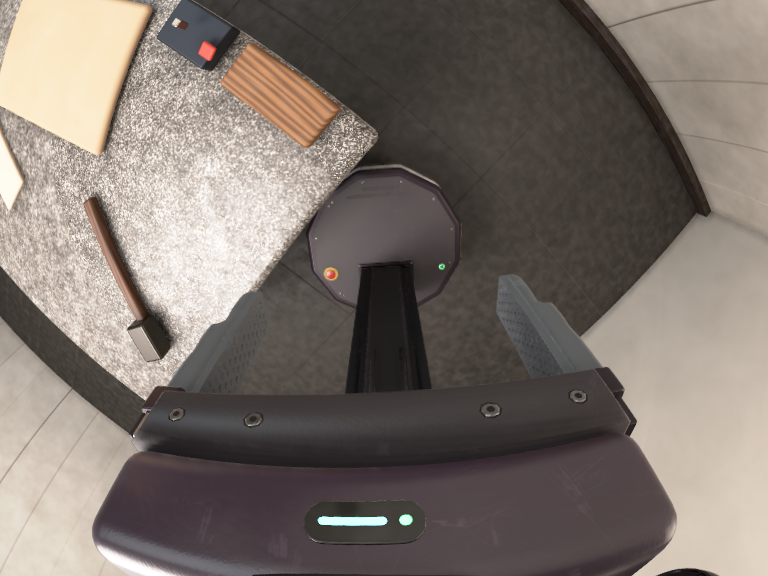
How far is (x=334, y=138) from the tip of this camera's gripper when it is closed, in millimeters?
473

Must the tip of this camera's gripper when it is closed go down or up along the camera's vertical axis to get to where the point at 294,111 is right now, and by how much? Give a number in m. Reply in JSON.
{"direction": "up", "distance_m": 0.288}

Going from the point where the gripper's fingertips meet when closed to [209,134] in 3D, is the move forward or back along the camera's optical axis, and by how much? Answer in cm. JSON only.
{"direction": "forward", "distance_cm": 37.6}

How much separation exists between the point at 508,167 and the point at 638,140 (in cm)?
67.0

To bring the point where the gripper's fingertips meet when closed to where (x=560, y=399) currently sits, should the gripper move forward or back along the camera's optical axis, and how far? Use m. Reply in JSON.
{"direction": "back", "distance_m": 0.096}

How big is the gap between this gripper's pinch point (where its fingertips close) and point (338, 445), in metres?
0.10

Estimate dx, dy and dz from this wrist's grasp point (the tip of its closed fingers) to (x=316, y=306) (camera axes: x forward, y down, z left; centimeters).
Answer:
(137.2, 7.5, 29.6)

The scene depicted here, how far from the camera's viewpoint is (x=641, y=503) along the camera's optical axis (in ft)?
0.13

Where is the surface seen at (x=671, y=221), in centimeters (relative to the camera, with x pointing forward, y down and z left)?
(134.2, -33.4, -144.4)

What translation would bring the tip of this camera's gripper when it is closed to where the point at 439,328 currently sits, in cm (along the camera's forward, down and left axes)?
(142.5, 17.8, -25.4)

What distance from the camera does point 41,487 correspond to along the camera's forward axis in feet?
3.95

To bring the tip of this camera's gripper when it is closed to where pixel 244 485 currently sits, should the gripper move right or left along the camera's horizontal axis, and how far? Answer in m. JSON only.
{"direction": "left", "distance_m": 0.023}

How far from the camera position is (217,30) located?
1.381 feet

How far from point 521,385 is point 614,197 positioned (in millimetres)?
1640

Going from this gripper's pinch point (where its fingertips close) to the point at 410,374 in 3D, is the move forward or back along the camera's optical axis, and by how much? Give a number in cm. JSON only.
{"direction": "forward", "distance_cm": 49.6}

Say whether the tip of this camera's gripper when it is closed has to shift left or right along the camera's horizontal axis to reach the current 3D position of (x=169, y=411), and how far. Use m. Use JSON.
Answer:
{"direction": "left", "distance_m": 0.050}

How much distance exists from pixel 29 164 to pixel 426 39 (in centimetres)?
131.2

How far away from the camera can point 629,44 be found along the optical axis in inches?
35.28

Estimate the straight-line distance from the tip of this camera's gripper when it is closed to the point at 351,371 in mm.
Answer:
546

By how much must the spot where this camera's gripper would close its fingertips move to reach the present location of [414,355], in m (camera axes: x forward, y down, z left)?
(0.552, 0.132, -0.064)
